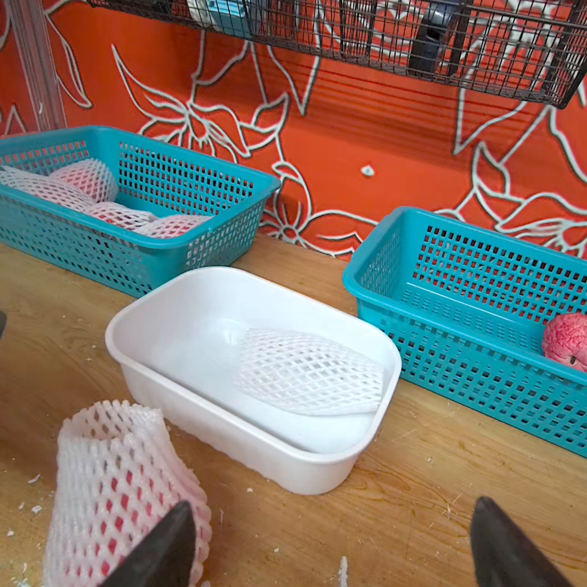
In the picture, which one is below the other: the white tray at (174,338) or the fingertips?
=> the fingertips
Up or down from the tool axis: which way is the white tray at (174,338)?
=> down
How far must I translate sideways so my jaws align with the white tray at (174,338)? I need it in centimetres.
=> 17.5 centimetres left
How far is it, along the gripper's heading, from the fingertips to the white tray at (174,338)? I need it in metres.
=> around 0.280 metres
